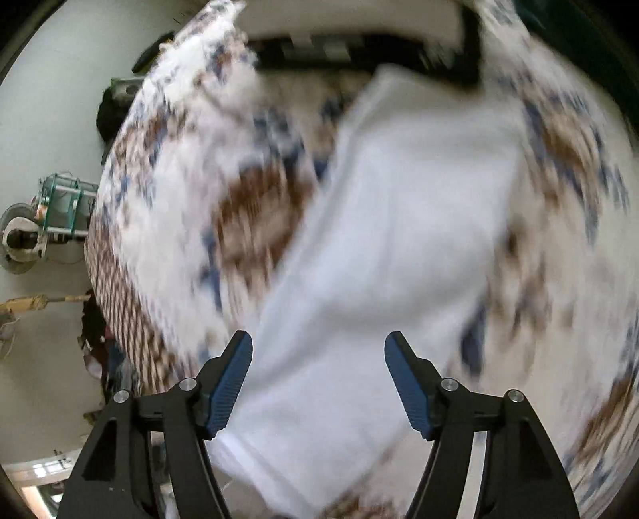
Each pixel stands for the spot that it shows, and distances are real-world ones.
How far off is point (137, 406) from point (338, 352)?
0.687ft

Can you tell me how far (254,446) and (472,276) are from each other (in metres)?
0.365

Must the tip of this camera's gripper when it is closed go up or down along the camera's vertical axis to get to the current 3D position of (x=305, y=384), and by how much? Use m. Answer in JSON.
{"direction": "down", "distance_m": 0.094}

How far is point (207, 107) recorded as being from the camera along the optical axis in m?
0.337

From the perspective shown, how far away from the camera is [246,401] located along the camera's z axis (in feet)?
0.951

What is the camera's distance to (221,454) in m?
0.310

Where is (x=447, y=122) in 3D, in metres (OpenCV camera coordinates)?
(0.149, -0.170, 0.216)

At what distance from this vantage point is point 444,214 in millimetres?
223

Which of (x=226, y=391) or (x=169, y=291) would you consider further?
(x=169, y=291)

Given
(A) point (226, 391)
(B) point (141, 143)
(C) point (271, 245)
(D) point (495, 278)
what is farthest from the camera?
(B) point (141, 143)

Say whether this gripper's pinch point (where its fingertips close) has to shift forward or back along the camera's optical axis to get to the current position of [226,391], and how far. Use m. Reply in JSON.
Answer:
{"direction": "back", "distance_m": 0.050}

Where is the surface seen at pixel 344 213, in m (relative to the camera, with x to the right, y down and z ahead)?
(0.027, -0.060, 0.257)

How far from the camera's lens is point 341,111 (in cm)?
26.0

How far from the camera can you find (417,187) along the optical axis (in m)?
0.233

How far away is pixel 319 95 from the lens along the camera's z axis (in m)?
0.270

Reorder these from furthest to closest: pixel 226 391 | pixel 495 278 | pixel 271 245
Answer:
pixel 271 245
pixel 495 278
pixel 226 391

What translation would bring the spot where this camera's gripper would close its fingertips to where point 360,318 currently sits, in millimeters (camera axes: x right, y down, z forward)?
(41, 12, 111)

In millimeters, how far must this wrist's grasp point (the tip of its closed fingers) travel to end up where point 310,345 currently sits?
135

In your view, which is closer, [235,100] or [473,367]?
[473,367]

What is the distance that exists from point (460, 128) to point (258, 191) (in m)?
0.260

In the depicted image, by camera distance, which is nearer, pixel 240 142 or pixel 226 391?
pixel 226 391

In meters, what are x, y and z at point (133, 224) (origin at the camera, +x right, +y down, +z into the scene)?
(-0.389, -0.096, 0.401)

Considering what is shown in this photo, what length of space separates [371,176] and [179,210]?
29.6 cm

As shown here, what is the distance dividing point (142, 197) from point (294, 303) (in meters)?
0.401

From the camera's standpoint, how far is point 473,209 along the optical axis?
8.36 inches

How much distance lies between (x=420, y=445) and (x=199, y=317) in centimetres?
33.6

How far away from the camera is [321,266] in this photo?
0.253 m
